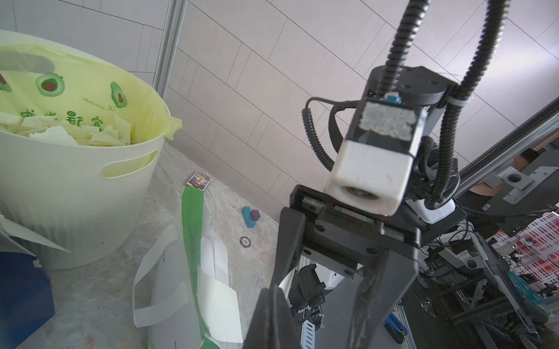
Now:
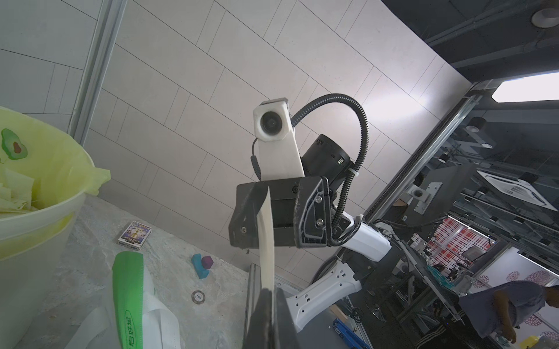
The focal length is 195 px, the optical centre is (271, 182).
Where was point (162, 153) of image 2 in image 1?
[223, 112]
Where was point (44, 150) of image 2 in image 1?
[136, 100]
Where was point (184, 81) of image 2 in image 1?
[245, 37]
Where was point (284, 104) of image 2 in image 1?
moved
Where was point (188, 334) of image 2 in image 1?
[236, 268]
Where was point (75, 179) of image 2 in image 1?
[157, 124]
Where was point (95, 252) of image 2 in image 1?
[170, 190]
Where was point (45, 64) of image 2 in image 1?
[136, 26]
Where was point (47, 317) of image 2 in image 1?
[140, 229]
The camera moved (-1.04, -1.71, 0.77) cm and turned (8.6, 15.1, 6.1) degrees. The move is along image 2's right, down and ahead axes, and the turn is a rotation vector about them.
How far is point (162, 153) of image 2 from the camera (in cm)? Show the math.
Match in image 1: (223, 112)
Lens distortion: small
Without the rotation = (223, 112) rotated by (-8.6, -15.1, -6.1) degrees = (160, 146)
Disparity in y = 146 - 153 = -7 px, too small to triangulate
Depth by eye ~ 66.1 cm
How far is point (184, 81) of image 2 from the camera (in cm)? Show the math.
Match in image 1: (245, 37)
Lens distortion: small, but non-square pixels can throw off triangulation
Depth by eye ~ 59.7 cm
